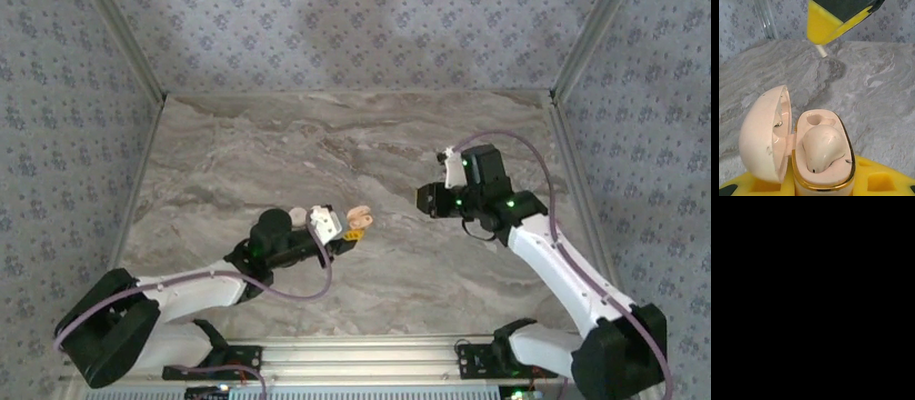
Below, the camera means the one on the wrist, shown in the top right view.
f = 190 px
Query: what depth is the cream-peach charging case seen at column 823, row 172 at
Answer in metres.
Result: 0.059
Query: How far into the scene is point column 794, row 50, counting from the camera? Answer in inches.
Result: 24.6
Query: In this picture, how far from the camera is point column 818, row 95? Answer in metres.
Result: 0.411
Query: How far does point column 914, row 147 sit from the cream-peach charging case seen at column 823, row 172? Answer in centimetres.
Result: 26.6
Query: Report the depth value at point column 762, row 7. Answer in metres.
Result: 0.755
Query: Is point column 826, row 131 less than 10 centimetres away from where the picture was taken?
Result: Yes.
